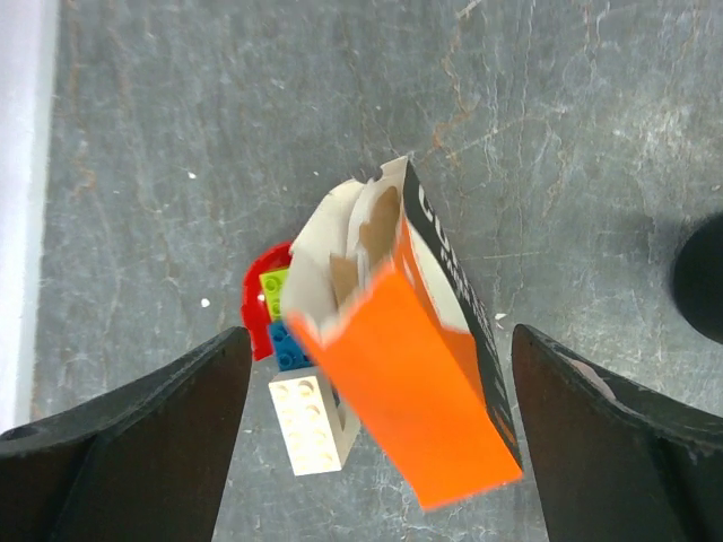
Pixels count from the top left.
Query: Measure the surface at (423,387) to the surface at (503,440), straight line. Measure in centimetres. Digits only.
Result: 4.9
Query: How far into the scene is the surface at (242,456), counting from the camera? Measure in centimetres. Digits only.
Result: 41.1
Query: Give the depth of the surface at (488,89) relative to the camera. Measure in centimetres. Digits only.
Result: 31.6
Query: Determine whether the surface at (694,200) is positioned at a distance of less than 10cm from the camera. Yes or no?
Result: No.
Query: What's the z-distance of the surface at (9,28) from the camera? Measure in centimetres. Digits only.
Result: 36.7
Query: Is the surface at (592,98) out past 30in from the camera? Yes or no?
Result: No.
